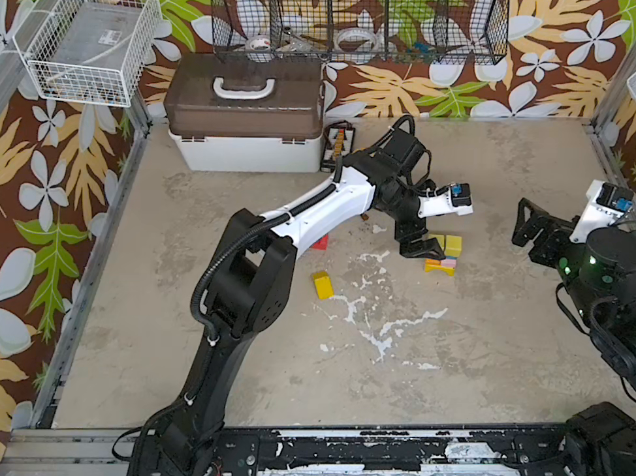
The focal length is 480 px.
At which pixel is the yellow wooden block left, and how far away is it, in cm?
(323, 282), 93.2 cm
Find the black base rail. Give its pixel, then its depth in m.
(536, 455), 0.755 m
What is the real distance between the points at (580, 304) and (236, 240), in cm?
42.5
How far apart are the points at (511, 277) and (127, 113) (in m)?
0.988
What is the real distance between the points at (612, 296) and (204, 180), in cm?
85.6
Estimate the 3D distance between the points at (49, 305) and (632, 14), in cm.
131.5
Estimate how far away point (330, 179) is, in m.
0.661
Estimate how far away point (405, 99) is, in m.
1.223
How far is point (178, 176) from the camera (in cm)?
111.6
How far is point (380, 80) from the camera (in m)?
1.174
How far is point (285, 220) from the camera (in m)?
0.579
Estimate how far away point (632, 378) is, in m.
0.530
